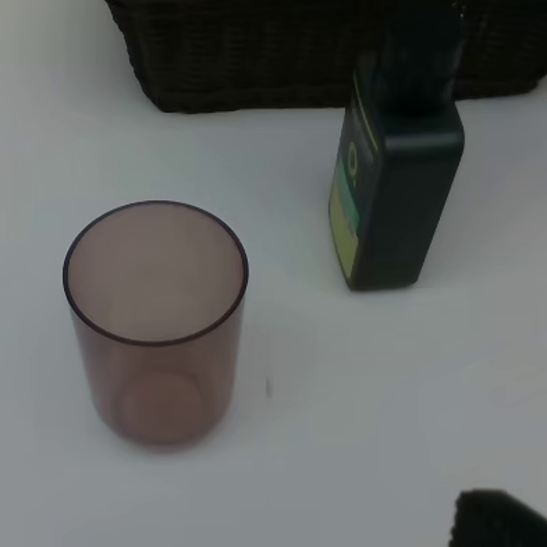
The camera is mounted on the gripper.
- tool tip to the mauve cup seen at <156, 323> along axis (m): 0.247
- the bottle seen at <397, 185> approach depth from the fingertips (m): 0.245
- the bottle seen at <397, 185> lateral offset from jaws (m; positive means right): +0.098
- the mauve cup seen at <156, 323> offset left or right of the fingertips (m; count right as positive): -0.003
